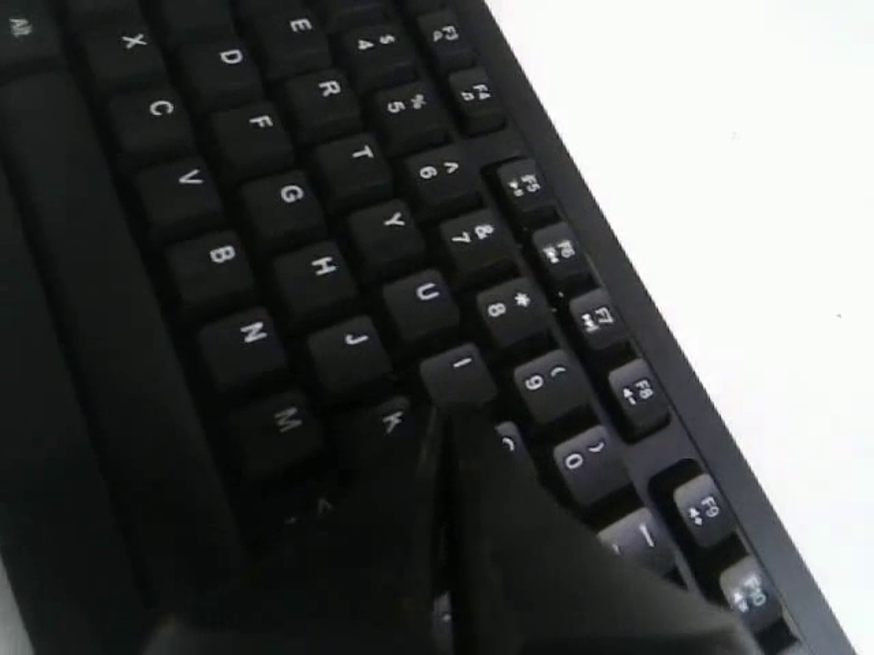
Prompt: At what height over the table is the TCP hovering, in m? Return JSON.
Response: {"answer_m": 0.038}

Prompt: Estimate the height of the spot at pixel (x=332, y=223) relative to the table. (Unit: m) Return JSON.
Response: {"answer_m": 0.020}

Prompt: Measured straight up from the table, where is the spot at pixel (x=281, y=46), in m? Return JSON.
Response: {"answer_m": 0.021}

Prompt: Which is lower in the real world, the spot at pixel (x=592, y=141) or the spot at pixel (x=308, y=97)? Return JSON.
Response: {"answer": "spot at pixel (x=592, y=141)"}

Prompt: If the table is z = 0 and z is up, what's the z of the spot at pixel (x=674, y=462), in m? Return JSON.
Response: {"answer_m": 0.023}

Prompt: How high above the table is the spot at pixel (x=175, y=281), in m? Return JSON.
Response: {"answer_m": 0.021}

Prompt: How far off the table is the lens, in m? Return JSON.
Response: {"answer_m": 0.157}

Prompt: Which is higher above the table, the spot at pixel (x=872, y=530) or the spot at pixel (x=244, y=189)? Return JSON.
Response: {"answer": "spot at pixel (x=244, y=189)"}

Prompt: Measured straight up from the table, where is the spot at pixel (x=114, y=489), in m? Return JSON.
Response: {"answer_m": 0.019}

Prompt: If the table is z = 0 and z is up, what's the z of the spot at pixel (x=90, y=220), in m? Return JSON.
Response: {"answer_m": 0.020}

